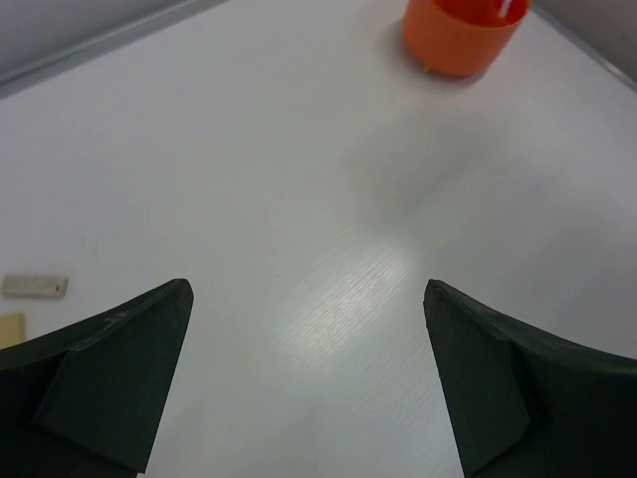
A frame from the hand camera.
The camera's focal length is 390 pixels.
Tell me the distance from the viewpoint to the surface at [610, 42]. Estimated at 66.1 cm.
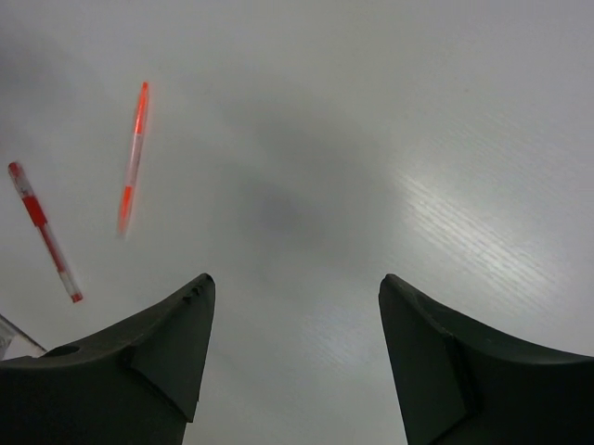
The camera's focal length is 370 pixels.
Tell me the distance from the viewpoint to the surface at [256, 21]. Estimated at 29.5 cm.
